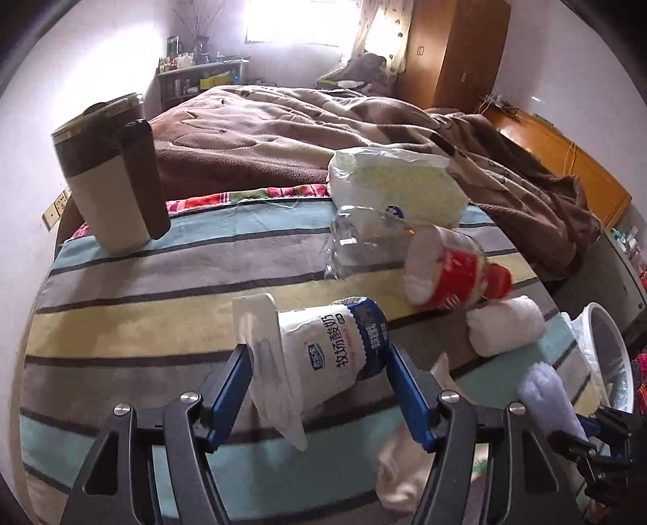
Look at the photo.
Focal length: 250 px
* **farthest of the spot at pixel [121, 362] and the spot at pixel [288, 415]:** the spot at pixel [121, 362]
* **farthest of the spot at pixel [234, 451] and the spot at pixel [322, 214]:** the spot at pixel [322, 214]
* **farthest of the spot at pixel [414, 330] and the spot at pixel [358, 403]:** the spot at pixel [414, 330]
